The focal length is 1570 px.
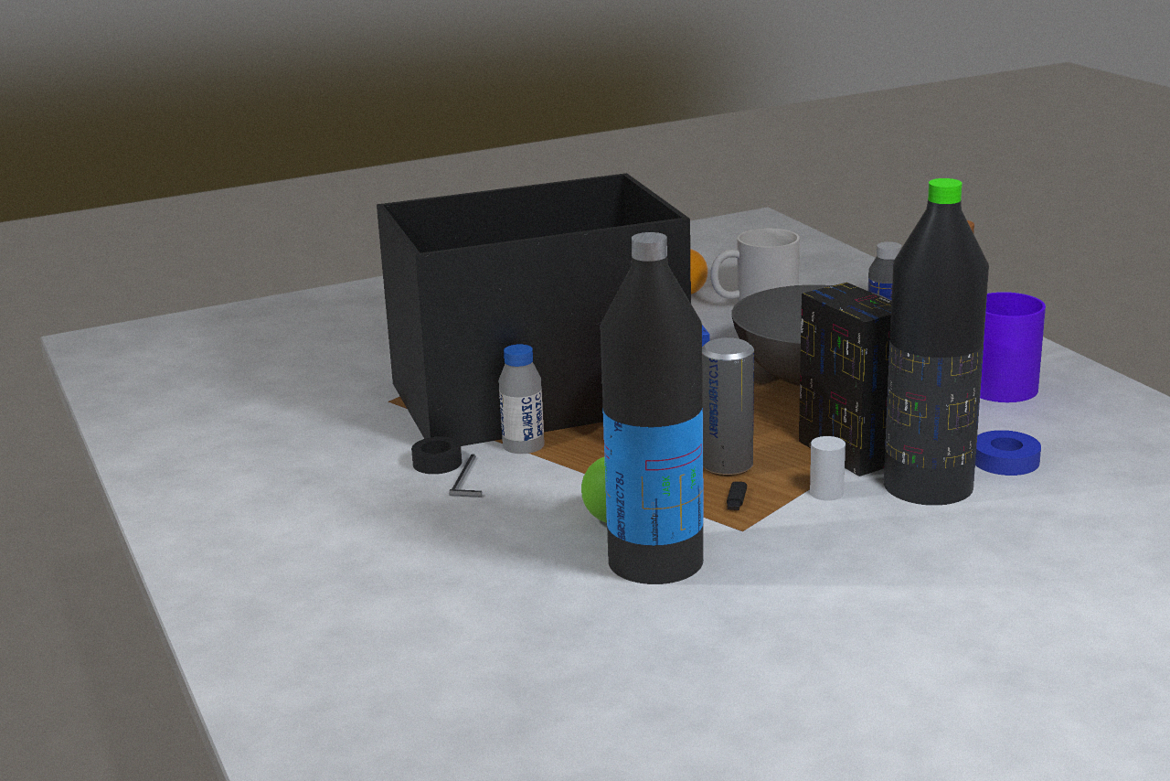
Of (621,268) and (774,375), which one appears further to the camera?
(774,375)

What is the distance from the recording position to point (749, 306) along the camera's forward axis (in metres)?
1.876

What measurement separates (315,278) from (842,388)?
143.43 inches

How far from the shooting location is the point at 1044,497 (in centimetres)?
153.6

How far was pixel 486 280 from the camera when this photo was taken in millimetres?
1631

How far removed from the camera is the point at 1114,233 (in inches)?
202.99

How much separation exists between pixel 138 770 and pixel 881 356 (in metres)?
1.689

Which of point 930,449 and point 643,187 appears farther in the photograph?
point 643,187

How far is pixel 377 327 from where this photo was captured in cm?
203.3

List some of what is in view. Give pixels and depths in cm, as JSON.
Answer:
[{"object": "hex key", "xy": [460, 479], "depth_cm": 160.5}, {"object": "mug", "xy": [1012, 347], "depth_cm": 172.0}]

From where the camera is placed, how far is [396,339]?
1.786 meters

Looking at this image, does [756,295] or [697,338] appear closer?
[697,338]

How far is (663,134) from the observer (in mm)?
6574

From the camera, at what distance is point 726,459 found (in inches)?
62.63

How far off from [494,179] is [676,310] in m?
4.779

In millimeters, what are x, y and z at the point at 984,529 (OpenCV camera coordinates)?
(377, 131, 1482)

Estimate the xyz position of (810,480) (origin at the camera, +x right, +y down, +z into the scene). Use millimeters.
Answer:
(223, 89, 1557)

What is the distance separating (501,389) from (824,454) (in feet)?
1.146
